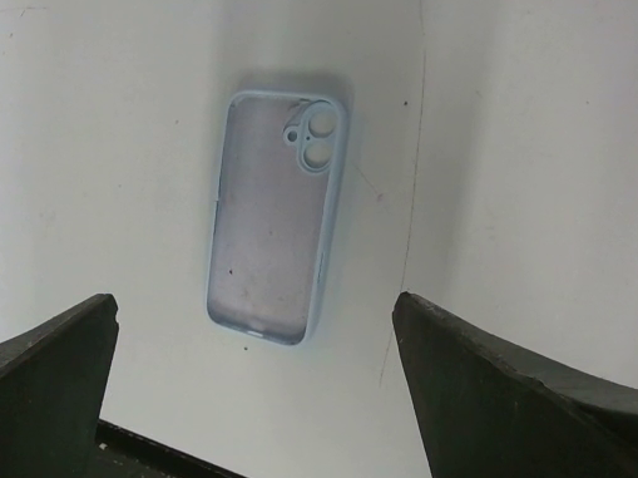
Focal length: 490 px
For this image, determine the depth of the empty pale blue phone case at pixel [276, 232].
approx. 30.4 cm
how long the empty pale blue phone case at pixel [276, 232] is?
approx. 15.2 cm
